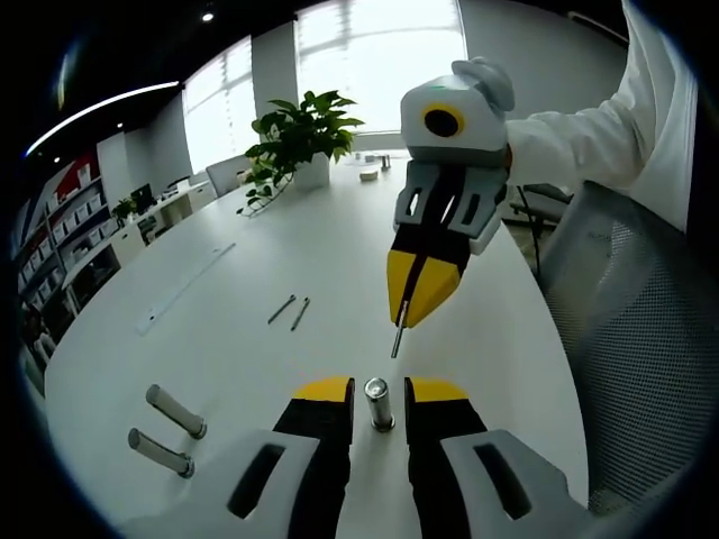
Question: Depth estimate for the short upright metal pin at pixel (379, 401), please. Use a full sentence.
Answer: The short upright metal pin at pixel (379, 401) appears at a camera distance of 12.2 cm.

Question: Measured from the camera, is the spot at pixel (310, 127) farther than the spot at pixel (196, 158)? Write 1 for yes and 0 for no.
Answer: 0

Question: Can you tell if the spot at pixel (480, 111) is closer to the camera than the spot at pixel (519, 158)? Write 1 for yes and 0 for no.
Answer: 1

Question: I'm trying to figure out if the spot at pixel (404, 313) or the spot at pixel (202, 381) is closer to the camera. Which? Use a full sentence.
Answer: Of the spot at pixel (404, 313) and the spot at pixel (202, 381), the camera is closer to the spot at pixel (404, 313).

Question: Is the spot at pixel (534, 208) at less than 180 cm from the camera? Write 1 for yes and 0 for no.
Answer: 1

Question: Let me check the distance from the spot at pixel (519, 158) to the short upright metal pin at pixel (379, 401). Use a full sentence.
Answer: A straight line from the spot at pixel (519, 158) to the short upright metal pin at pixel (379, 401) would be 23.6 cm long.

